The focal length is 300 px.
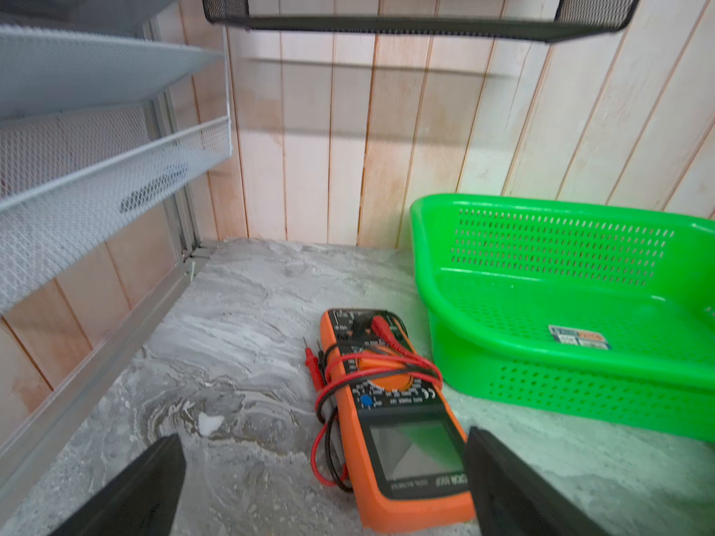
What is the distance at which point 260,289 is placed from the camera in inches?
14.62

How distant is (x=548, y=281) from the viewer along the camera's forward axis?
0.428 metres

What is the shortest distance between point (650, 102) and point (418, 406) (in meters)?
0.463

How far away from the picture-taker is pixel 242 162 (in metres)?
0.437

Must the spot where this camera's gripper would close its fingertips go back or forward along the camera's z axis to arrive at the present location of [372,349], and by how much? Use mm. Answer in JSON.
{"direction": "forward", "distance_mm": 144}

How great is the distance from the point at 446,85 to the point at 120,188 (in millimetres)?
382

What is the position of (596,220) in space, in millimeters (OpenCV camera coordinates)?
(283, -52, 397)

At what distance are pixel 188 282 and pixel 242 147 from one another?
0.197 metres

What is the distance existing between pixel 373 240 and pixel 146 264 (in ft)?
1.083

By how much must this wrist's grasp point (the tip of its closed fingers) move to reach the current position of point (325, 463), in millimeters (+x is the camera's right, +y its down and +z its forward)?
(-13, 82, 122)

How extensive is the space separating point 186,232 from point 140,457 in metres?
0.422

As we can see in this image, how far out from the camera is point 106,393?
0.775ft

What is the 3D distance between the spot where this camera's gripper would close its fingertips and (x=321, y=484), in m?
0.143

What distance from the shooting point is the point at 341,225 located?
0.489 metres

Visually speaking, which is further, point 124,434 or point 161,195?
point 161,195

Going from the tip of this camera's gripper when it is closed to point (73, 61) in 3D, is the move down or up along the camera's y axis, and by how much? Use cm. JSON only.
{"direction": "up", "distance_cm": 17.4}

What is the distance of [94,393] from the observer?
235mm

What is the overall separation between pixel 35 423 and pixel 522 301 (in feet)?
1.630

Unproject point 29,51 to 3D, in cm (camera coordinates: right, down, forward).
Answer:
(-16.8, -10.5, 13.8)

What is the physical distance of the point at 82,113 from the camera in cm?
26.0

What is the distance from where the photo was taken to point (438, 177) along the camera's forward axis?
1.492 feet

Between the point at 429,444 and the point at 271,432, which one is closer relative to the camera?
the point at 429,444

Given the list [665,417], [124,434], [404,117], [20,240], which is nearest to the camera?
[20,240]

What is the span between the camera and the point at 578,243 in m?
0.410

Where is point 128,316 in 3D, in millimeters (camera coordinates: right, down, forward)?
(-266, 53, 318)

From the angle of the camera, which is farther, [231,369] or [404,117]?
[404,117]

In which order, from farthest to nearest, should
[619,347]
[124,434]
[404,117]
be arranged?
1. [404,117]
2. [619,347]
3. [124,434]
